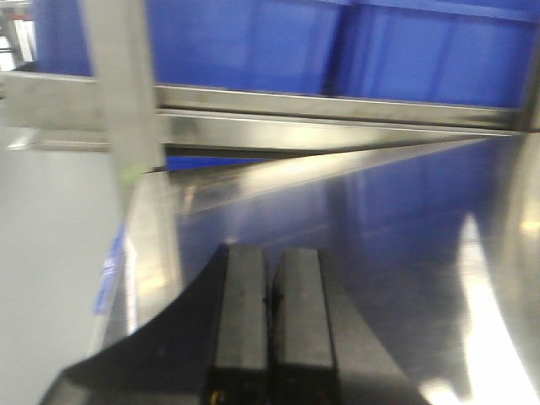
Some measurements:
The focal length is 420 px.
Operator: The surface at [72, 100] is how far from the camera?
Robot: 52.8cm.
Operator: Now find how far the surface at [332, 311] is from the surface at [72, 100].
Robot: 52.5cm.
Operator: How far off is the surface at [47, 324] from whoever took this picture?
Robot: 180.3cm.
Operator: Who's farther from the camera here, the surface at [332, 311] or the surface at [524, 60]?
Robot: The surface at [524, 60].
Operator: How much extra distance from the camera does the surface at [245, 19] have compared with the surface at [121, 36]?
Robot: 15.8cm.
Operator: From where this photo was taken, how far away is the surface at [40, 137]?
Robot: 56.8cm.
